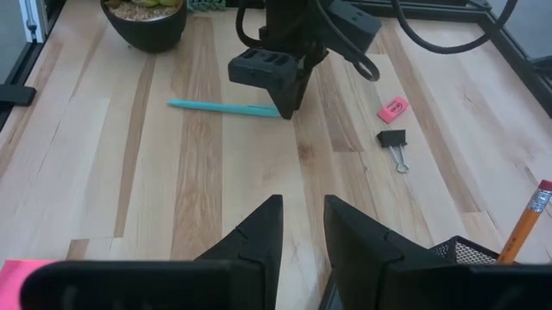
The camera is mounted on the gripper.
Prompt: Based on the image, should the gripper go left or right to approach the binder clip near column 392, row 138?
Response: Right.

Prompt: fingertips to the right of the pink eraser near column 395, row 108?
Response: No.

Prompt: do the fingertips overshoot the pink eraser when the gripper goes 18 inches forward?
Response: Yes.

